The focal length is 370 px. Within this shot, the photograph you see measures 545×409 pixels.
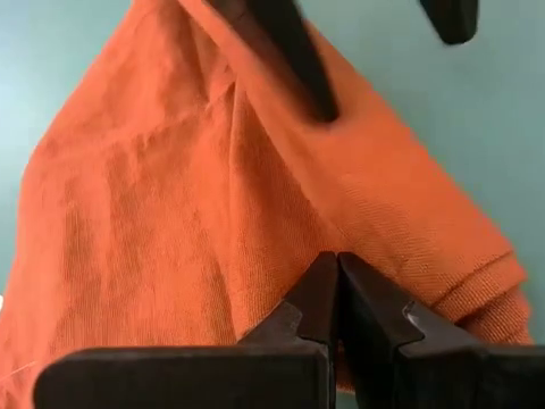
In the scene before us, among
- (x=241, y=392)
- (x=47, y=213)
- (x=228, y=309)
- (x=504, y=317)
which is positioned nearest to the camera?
(x=241, y=392)

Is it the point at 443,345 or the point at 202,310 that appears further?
the point at 202,310

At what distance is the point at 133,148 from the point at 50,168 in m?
0.05

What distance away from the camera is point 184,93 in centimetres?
15.5

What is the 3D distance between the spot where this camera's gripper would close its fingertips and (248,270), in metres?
0.03

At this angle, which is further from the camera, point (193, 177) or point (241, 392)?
point (193, 177)

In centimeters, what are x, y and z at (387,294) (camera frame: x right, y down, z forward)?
(2.4, 1.9, 7.5)

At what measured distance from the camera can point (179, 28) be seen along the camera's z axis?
6.35 inches

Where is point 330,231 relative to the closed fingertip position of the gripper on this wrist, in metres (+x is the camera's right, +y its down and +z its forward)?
(-0.002, -0.012, 0.000)

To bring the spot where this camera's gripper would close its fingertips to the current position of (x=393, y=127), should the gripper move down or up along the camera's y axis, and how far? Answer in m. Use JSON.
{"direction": "up", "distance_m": 0.044}

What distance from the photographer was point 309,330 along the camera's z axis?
0.06m

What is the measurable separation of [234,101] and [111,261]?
7.7cm

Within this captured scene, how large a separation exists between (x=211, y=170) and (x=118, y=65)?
80 mm

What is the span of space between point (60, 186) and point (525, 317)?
0.18 meters

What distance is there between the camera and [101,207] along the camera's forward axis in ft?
0.51

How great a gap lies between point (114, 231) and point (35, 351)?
0.06 meters

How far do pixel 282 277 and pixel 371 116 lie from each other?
57mm

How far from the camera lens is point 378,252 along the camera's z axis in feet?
0.32

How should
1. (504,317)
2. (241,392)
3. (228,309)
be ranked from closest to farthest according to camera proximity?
(241,392)
(504,317)
(228,309)

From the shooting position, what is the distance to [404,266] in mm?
92

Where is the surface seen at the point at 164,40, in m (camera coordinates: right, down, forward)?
(-0.047, -0.071, 0.164)

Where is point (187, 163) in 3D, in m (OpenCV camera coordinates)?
(-0.032, -0.016, 0.146)

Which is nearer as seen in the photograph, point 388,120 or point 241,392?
point 241,392

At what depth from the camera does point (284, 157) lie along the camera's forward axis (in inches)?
4.75

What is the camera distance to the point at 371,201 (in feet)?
0.33

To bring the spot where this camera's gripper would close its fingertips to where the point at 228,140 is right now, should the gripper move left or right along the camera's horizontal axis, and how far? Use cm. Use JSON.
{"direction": "left", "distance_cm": 3.5}

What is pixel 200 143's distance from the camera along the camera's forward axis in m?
0.14
